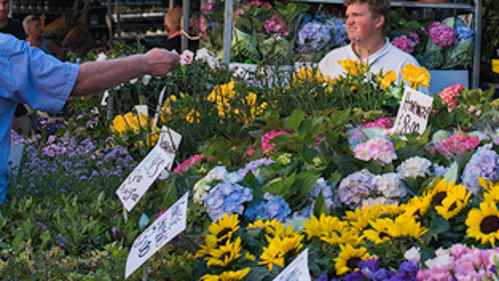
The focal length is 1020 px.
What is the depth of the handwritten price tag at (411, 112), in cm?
411.3
